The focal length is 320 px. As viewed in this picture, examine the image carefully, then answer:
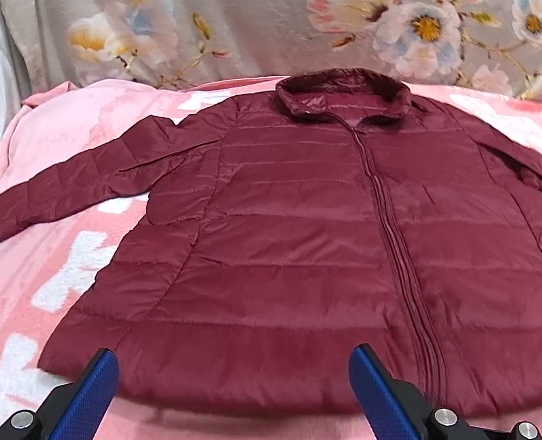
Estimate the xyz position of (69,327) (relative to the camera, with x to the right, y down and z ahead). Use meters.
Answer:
(-0.147, 0.075, 0.196)

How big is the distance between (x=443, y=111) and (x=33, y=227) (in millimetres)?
652

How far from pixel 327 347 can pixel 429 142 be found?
37.3 cm

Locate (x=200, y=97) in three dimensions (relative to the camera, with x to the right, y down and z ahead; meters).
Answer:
(-0.135, -0.252, 0.619)

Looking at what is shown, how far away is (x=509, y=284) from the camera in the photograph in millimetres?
207

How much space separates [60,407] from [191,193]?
298mm

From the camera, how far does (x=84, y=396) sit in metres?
0.07

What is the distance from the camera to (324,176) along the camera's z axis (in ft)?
1.15

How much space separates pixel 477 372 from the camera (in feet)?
0.48

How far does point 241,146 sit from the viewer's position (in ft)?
1.42

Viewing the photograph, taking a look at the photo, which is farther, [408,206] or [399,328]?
[408,206]

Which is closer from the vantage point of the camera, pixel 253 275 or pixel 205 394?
pixel 205 394

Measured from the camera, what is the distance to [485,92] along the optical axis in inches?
25.02

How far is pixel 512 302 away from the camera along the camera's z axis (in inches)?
7.50

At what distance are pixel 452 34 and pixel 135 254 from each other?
0.75 meters

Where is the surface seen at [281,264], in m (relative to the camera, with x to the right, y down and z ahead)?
(0.008, 0.033, 0.241)

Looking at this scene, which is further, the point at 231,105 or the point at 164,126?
the point at 231,105

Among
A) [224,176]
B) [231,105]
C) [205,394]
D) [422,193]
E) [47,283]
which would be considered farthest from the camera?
[231,105]

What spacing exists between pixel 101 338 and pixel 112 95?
1.820 feet

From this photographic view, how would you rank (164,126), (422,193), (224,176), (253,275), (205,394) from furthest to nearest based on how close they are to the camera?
(164,126) > (224,176) > (422,193) > (253,275) > (205,394)

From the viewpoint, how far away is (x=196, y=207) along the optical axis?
32.1cm

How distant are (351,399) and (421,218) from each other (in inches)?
7.78

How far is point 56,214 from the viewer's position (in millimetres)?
355
